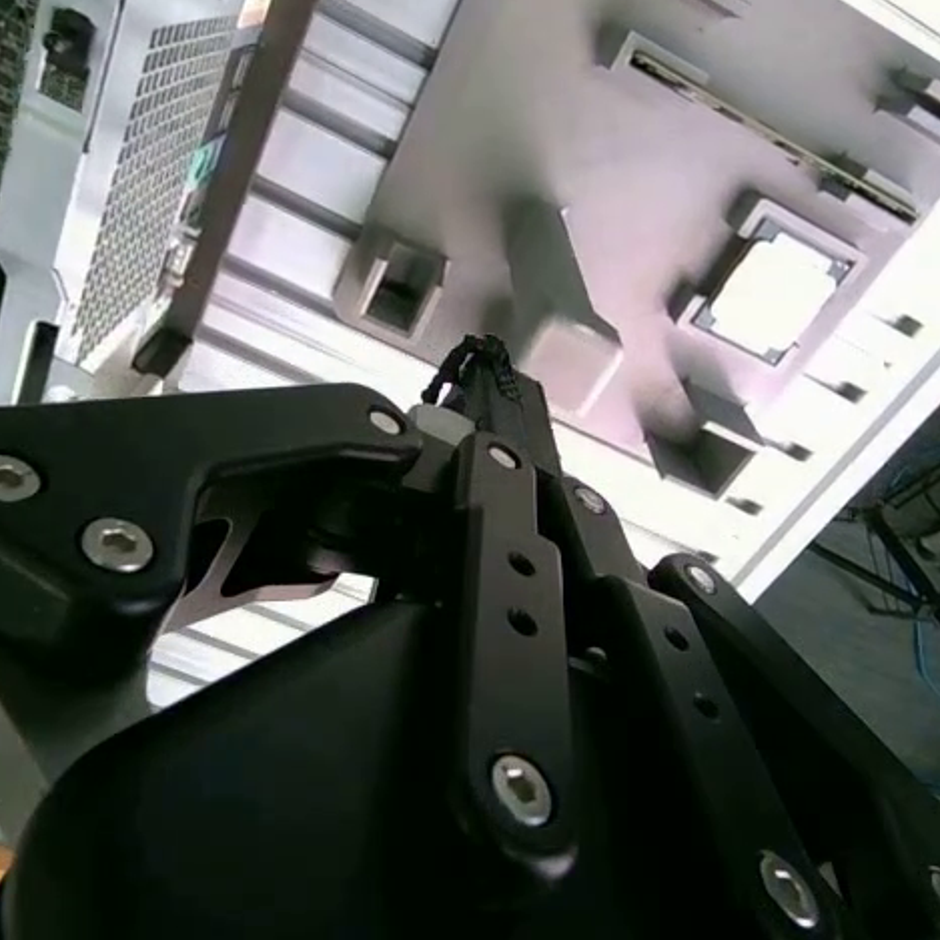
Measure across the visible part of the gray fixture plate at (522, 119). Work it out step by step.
True span ≈ 21.6 cm
Edges: (428, 83), (869, 286)
Apparent span = √((869 - 428)² + (286 - 83)²) = 485 px
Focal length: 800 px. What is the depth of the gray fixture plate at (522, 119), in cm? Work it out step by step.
Distance = focal length × true span / apparent span = 800 × 21.6 / 485 = 35.6 cm
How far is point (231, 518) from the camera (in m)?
0.100
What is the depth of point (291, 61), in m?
0.311
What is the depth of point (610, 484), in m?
0.429
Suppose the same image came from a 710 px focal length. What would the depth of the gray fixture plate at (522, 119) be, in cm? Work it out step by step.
Distance = focal length × true span / apparent span = 710 × 21.6 / 485 = 31.6 cm
